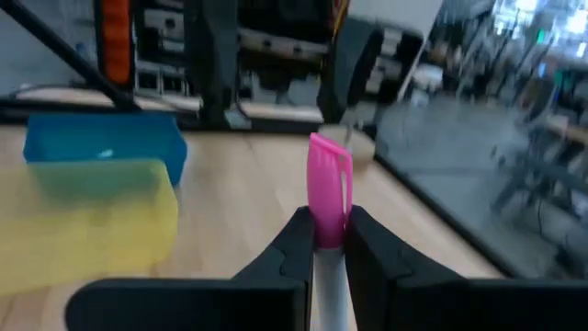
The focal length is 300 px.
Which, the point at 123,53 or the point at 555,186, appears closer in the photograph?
the point at 123,53

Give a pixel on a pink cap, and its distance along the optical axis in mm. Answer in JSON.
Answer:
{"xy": [328, 188], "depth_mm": 91}

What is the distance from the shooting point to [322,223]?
93 mm

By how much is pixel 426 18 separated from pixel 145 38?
0.492 meters

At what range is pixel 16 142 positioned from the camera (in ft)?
1.449

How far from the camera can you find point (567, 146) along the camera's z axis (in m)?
2.512

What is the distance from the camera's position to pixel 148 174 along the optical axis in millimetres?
383

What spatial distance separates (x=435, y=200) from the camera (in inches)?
22.65

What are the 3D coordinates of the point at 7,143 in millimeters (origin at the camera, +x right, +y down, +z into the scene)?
(-425, -33, 435)

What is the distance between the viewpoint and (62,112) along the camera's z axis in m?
0.524

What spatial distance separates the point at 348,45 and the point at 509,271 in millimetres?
476

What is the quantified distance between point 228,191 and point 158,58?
30.3cm

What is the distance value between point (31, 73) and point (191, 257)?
2.916m

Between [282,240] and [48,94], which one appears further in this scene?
[48,94]

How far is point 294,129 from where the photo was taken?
0.719 meters

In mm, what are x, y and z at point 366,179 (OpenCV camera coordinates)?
(148, 28, 624)

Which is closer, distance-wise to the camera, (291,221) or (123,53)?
(291,221)

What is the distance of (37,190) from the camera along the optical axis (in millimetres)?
337
